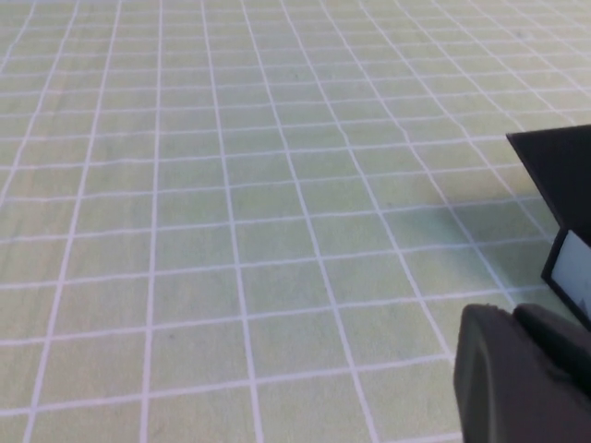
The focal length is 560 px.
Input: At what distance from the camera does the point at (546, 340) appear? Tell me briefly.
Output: Depth: 9.5 centimeters.
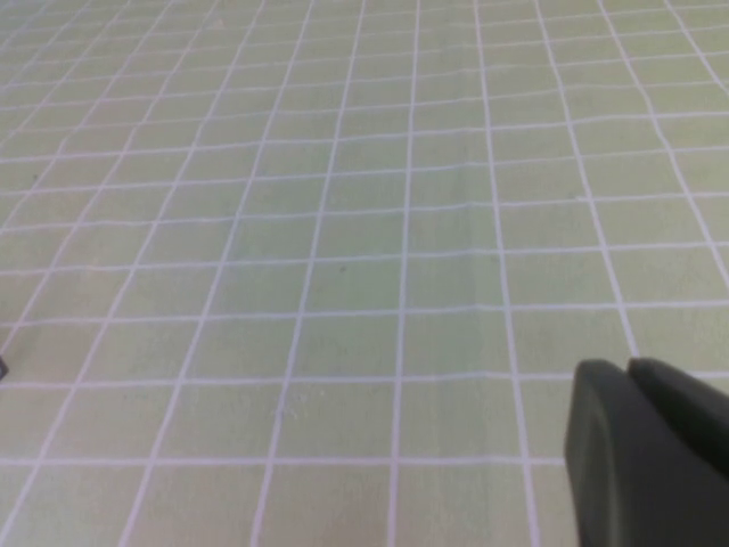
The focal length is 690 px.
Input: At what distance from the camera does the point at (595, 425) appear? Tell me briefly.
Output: Depth: 9.4 centimeters.
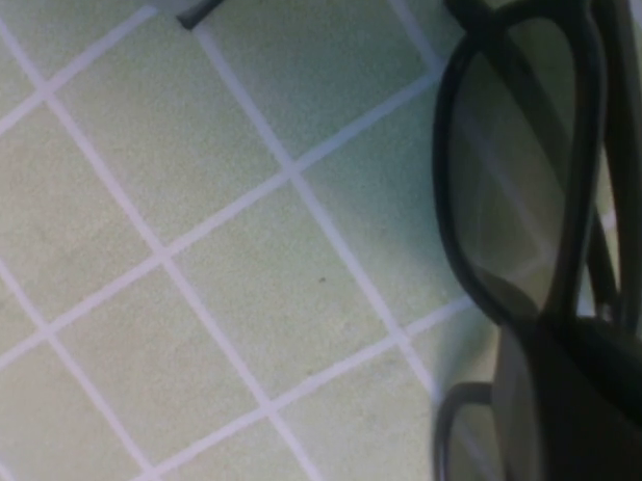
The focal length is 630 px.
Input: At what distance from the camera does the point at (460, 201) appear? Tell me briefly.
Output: Depth: 15.1 centimeters.
